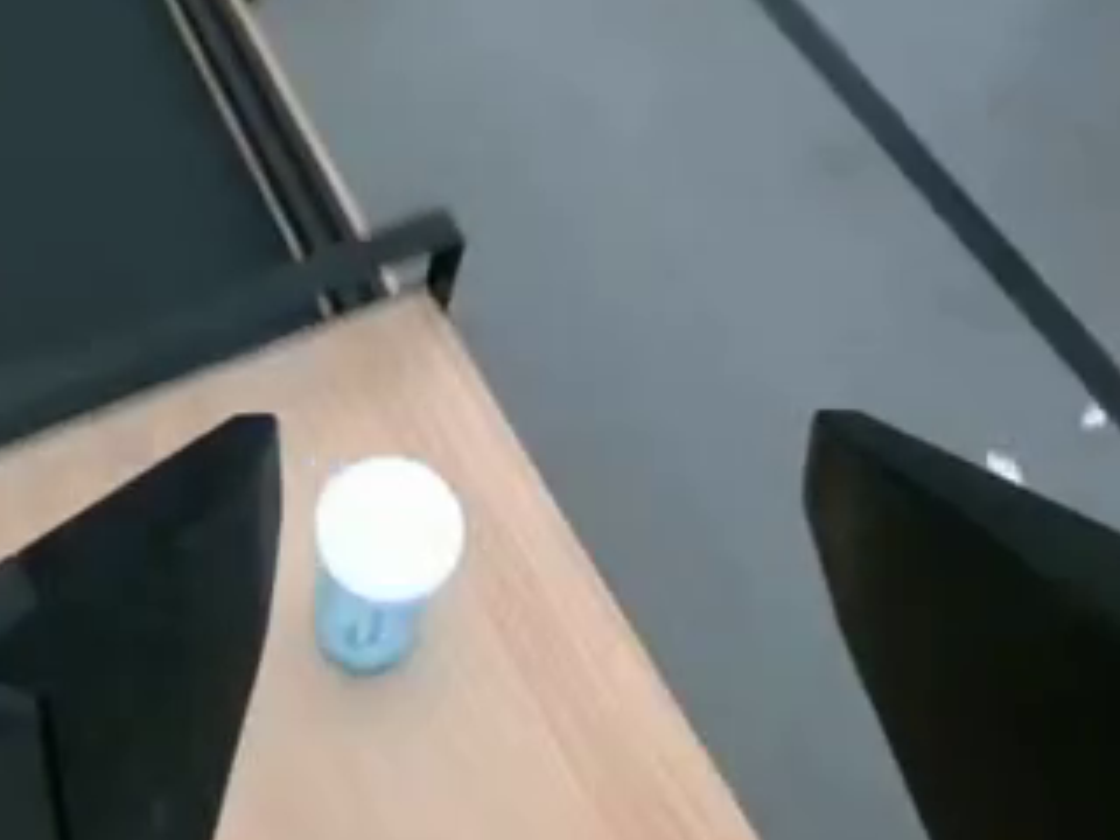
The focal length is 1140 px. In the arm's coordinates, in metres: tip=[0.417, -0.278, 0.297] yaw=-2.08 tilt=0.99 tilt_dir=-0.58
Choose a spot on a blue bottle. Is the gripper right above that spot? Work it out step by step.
Blue bottle: pixel (386, 561)
Spot straight below the gripper: (399, 786)
Gap right in the picture ~ -0.008 m
Gap up in the picture ~ 0.025 m
Picture right, in the arm's axes = (cos(yaw), sin(yaw)) = (cos(-2.08), sin(-2.08)) = (-0.487, -0.873)
Picture up, in the arm's axes = (-sin(yaw), cos(yaw)) = (0.873, -0.487)
Move = gap right * picture right + gap up * picture up = -0.008 * (-0.487, -0.873) + 0.025 * (0.873, -0.487) = (0.026, -0.005) m
New position = tip + move = (0.417, -0.278) + (0.026, -0.005) = (0.443, -0.283) m
Length of the move = sqrt(0.026**2 + (-0.005)**2) = 0.026 m
Lined up (within 0.02 m)? 0.026 >= 0.02, so no
